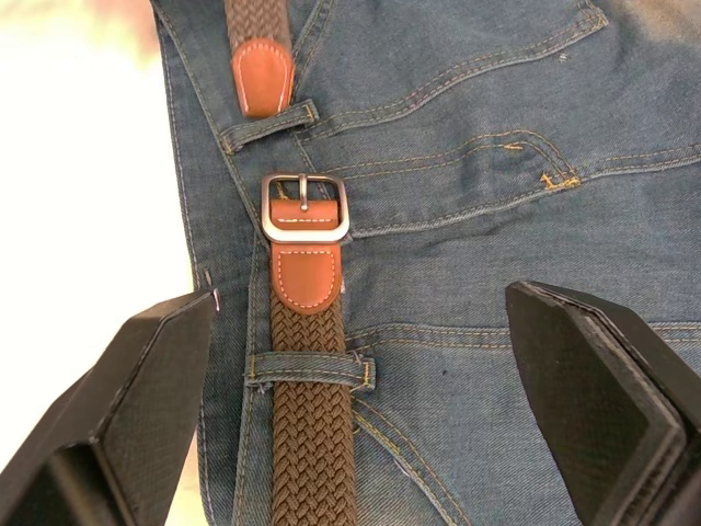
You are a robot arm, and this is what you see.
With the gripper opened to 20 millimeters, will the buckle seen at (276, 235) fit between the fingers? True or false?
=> False.
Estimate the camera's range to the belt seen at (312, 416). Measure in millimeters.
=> 161 millimeters.
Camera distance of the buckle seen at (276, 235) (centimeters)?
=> 19 centimeters.
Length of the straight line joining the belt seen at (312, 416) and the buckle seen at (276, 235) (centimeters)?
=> 8 centimeters.
